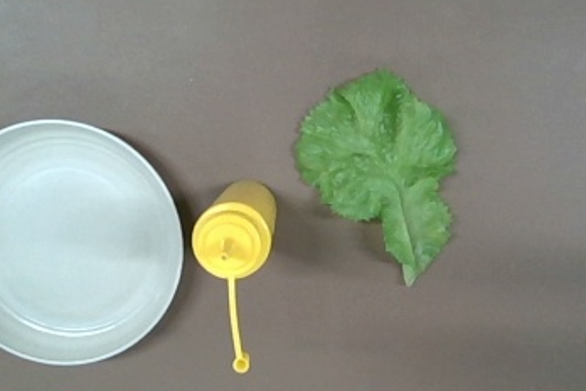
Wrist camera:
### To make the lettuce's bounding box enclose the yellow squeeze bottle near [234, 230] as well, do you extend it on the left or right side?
Left.

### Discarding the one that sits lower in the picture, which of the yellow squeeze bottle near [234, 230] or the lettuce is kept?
The lettuce.

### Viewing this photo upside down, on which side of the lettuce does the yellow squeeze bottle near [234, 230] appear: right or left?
Right.

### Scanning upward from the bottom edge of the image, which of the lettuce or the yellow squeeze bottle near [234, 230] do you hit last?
The lettuce.

